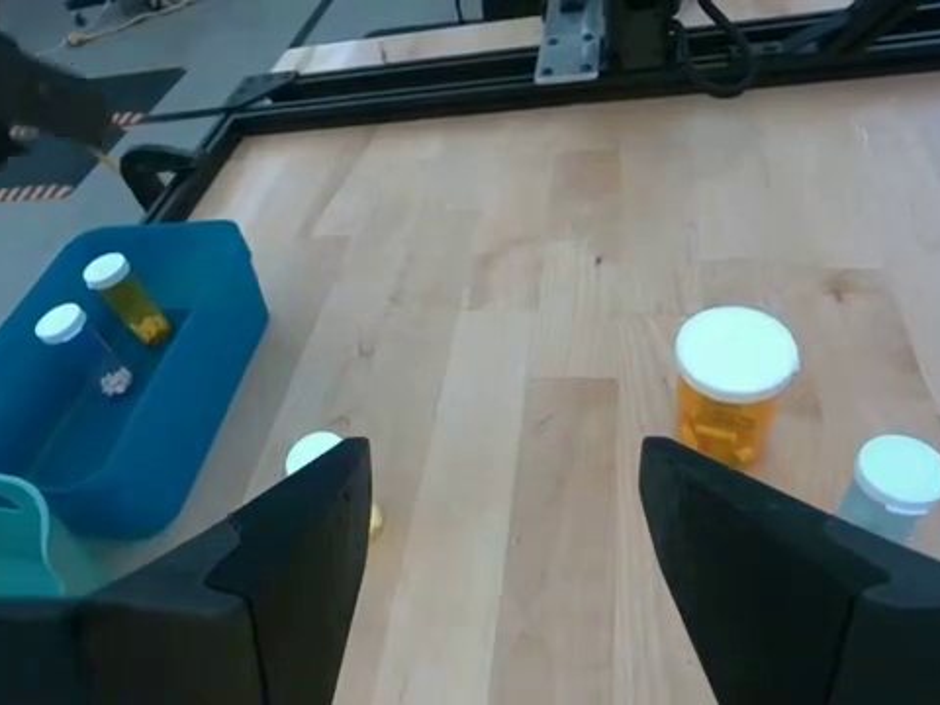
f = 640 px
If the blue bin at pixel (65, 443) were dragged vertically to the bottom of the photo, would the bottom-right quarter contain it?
No.
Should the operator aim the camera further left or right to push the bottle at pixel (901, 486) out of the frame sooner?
Left.
